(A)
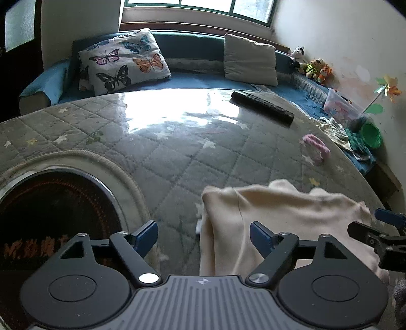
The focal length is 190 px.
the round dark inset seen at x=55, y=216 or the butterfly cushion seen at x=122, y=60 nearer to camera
round dark inset

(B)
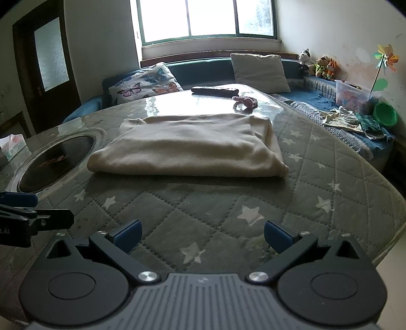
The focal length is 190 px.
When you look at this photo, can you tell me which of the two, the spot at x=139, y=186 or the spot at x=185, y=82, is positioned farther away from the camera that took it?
spot at x=185, y=82

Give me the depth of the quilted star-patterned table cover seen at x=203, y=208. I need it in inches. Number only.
7.6

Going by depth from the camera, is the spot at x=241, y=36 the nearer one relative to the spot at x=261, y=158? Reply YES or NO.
NO

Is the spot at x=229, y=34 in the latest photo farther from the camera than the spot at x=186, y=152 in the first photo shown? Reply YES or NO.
YES

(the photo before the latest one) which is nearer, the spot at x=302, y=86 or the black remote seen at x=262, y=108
black remote seen at x=262, y=108

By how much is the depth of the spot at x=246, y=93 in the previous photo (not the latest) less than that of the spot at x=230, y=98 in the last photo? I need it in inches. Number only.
3.1

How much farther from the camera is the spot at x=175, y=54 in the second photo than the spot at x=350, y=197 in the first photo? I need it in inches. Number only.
73.1

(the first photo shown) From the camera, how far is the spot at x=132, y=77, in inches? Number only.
42.5

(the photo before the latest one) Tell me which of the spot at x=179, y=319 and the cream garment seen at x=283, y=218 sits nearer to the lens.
spot at x=179, y=319

